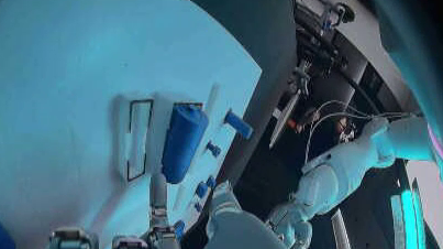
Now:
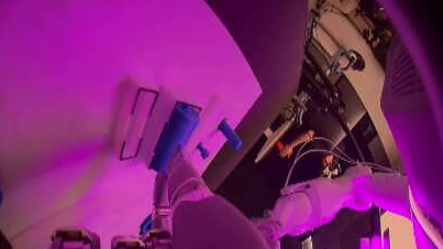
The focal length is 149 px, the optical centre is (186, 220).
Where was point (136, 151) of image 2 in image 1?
[143, 167]
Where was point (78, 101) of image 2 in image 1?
[72, 133]
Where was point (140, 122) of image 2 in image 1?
[140, 137]
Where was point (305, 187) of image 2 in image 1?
[325, 159]
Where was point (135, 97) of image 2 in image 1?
[129, 111]
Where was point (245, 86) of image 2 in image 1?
[244, 70]
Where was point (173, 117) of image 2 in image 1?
[174, 121]
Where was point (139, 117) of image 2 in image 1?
[137, 131]
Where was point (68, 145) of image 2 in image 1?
[72, 180]
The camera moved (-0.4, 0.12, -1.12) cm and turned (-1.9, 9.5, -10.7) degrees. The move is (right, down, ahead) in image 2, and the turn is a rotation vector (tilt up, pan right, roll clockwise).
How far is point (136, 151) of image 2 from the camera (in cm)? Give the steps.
Match in image 1: (143, 167)
Lens distortion: too large to triangulate
Depth by eye: about 13.0 cm
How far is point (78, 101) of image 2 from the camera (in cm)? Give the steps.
Match in image 1: (72, 133)
Lens distortion: too large to triangulate
Depth by eye: about 6.8 cm
